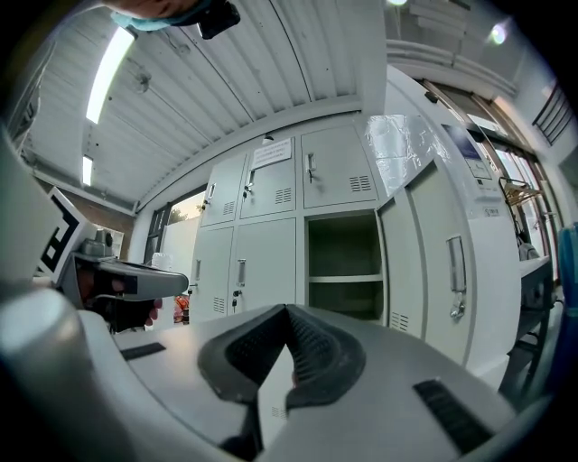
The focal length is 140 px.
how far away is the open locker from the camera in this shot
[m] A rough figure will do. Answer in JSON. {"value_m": 0.75}
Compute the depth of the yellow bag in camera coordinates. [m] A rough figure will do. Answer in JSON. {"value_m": null}
